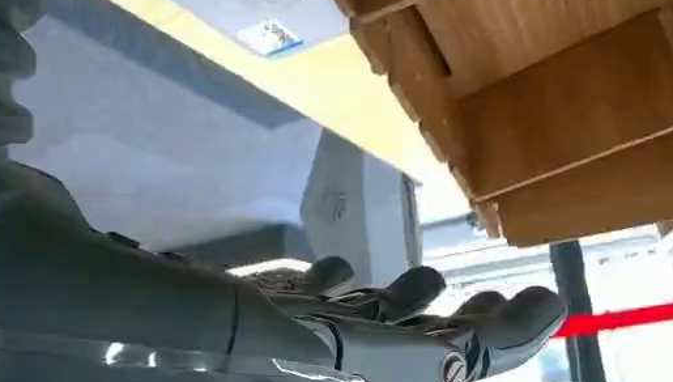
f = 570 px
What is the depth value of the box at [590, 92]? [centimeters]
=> 21.5 cm
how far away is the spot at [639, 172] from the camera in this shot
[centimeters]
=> 22.6 cm
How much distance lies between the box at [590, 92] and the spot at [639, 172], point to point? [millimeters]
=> 43 mm
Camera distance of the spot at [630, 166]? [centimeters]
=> 22.9 cm
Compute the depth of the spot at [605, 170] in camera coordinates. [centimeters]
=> 23.5 cm
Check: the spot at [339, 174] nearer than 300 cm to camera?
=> yes
